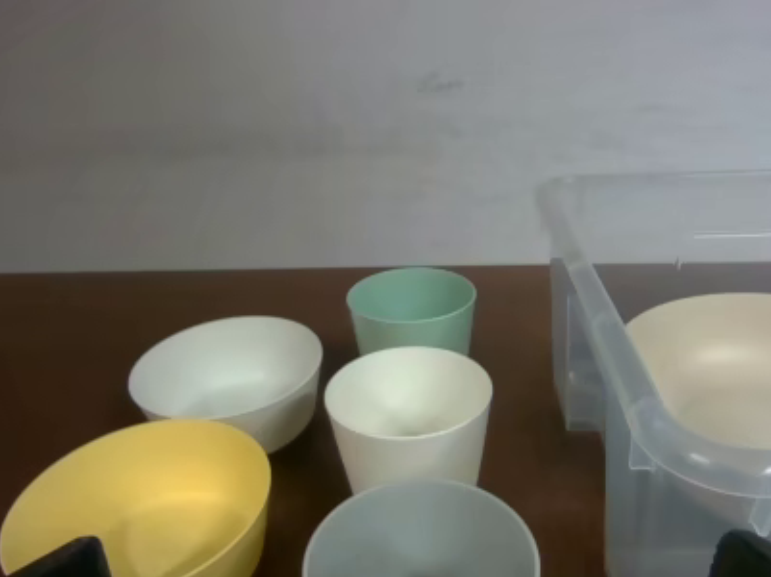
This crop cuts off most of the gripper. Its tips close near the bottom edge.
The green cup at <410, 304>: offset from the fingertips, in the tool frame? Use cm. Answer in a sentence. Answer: You'd move 0.7 centimeters left, 8.3 centimeters down and 31.0 centimeters forward.
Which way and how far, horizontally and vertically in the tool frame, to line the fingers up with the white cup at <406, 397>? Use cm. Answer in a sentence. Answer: Aligning the claw with the white cup at <406, 397> in the end effector's frame takes 0.7 centimeters left and 9.7 centimeters down.
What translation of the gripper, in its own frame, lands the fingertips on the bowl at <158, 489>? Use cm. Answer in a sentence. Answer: The TCP reaches the bowl at <158, 489> after a tool-frame translation of 14.4 centimeters left, 14.9 centimeters down and 20.2 centimeters forward.
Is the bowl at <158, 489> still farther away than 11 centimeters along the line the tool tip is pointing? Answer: Yes.
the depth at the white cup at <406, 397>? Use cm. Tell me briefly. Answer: 33.1 centimeters.
